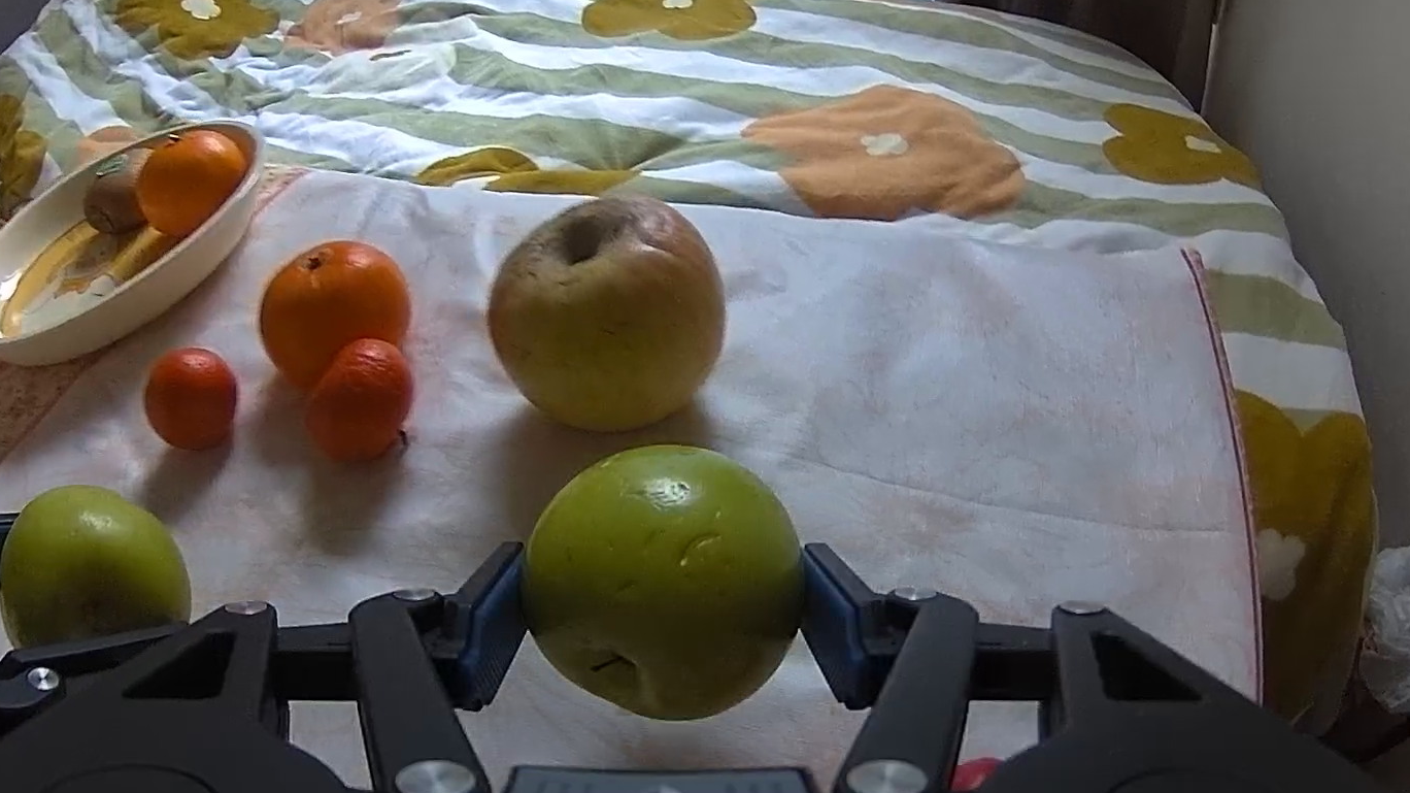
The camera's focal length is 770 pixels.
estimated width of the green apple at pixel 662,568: 1.8 inches
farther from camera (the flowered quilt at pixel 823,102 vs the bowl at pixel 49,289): The flowered quilt
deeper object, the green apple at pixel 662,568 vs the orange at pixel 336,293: The orange
